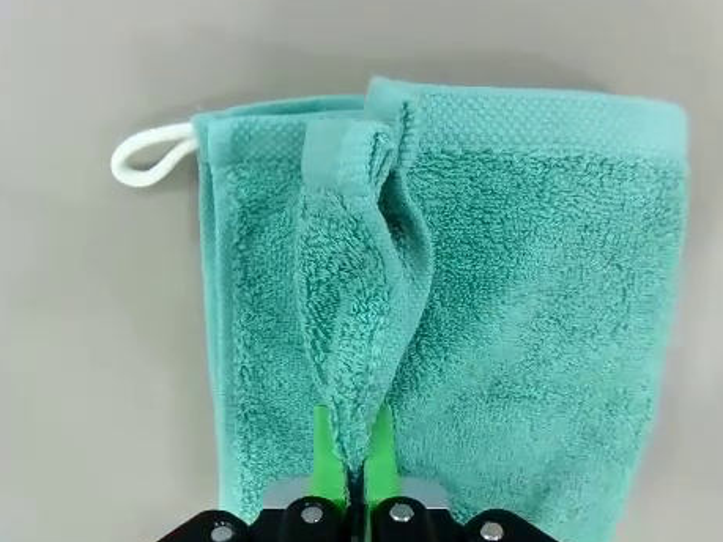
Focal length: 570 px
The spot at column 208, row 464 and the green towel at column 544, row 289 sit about 5.8 inches from each other.
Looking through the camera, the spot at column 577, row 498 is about 7.2 inches away.
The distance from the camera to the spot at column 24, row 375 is 8.0 inches.
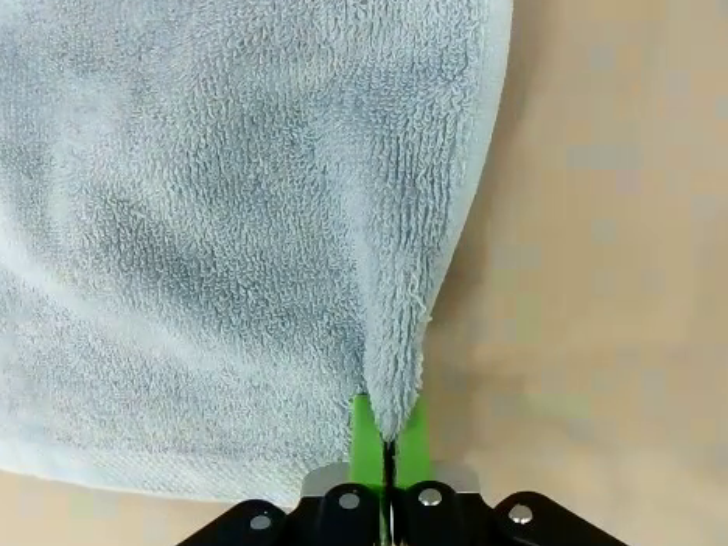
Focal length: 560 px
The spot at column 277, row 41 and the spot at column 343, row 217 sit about 1.8 inches from each other.
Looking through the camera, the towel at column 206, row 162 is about 5.3 inches away.
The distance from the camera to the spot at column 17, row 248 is 5.9 inches.
